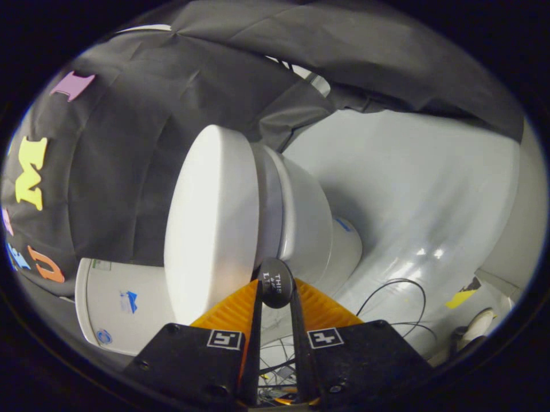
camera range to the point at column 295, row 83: 54.3cm.
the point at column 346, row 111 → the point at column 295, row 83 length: 23.2cm.
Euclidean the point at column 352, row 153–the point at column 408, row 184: 21.9cm.
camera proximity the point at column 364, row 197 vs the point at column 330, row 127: The point at column 364, row 197.
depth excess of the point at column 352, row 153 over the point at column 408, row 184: 15.5cm.
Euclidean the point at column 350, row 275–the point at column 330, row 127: 57.7cm.
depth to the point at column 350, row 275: 39.6cm.
